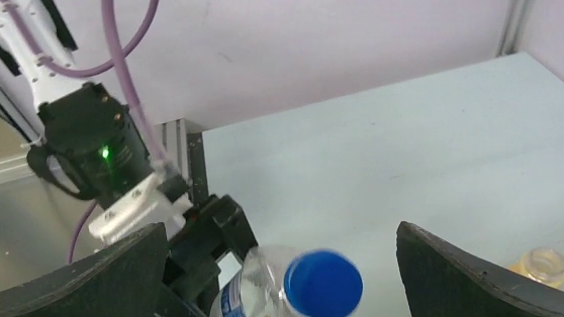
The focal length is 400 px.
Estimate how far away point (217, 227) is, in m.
0.295
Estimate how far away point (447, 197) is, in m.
0.614
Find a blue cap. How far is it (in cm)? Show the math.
Pixel: (322, 282)
Edges: (288, 268), (358, 302)
Span in pixels = √((358 − 288)² + (302 − 268)²) = 78 px
Physical span ≈ 3.3 cm
Depth = focal length × physical span / span in pixels = 400 × 3.3 / 78 = 16.9 cm
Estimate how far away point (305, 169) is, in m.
0.700
